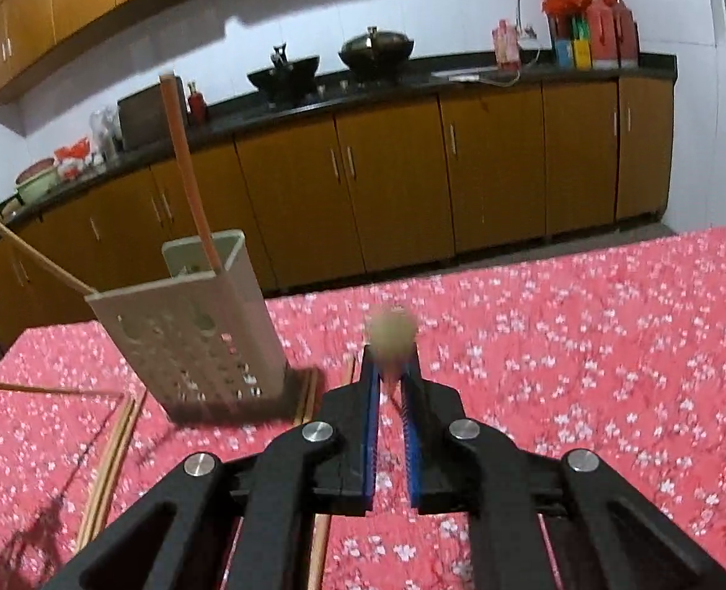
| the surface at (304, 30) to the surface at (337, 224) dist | 1.01 m. |
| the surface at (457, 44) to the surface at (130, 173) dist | 1.63 m. |
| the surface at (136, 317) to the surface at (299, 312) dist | 0.21 m. |
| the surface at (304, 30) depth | 1.51 m. |
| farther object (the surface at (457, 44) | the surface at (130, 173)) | The surface at (457, 44). |
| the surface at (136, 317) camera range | 0.24 m. |
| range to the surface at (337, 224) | 1.48 m. |
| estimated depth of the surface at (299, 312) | 0.43 m. |
